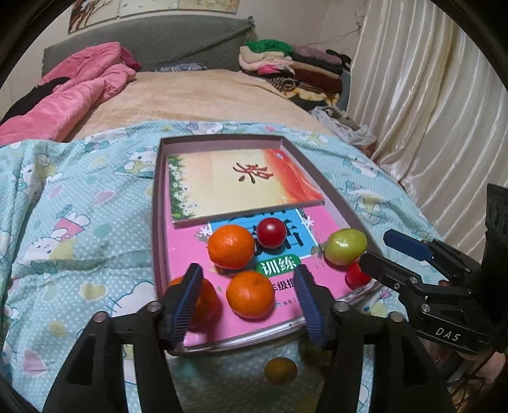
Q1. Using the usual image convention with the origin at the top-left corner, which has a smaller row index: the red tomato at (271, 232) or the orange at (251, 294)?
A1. the red tomato

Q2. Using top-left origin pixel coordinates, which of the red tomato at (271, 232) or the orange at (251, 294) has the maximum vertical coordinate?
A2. the orange

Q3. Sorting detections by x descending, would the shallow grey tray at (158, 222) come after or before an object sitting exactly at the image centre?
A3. after

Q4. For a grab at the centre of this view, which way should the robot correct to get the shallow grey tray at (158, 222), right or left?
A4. left

